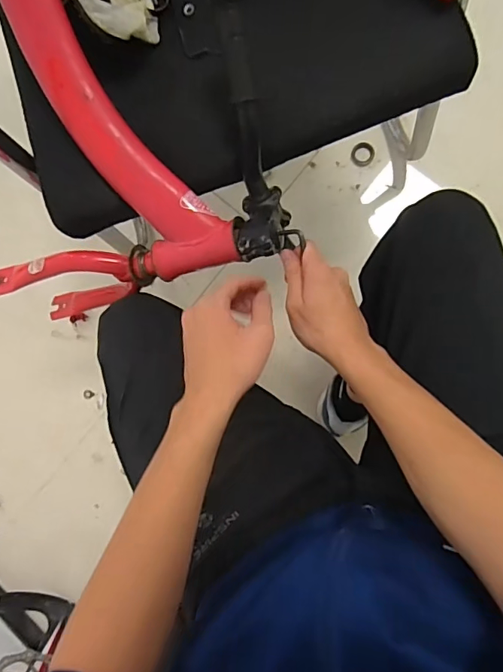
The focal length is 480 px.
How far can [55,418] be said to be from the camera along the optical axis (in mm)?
1029

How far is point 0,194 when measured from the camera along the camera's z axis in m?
0.99

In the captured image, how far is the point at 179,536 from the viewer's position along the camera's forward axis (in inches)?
14.54

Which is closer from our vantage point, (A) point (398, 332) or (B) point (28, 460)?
(A) point (398, 332)

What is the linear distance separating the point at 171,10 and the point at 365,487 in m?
0.54

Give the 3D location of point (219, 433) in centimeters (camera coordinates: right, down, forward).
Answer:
(-2.6, 7.9, 39.3)

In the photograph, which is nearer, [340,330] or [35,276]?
[340,330]

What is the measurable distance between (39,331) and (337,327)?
2.606 ft

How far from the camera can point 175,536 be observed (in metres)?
0.37

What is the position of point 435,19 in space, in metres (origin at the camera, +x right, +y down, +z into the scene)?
(0.183, -0.315, 0.469)

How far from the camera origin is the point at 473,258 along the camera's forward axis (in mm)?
447

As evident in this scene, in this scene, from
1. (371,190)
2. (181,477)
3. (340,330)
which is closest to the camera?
(181,477)

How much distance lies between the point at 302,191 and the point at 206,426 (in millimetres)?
663

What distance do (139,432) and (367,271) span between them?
0.989 ft

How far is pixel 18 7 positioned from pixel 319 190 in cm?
60.1

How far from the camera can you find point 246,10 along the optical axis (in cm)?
50.2

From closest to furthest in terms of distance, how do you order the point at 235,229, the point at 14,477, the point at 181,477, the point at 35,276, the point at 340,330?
the point at 181,477
the point at 340,330
the point at 235,229
the point at 35,276
the point at 14,477

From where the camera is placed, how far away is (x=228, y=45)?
40.9 cm

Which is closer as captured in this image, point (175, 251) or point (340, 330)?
point (340, 330)

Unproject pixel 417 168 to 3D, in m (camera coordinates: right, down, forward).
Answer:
(0.329, -0.333, 0.944)

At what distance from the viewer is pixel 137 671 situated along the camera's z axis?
33.0 cm

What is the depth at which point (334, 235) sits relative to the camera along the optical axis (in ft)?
3.06

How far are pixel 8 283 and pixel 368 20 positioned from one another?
0.51 metres
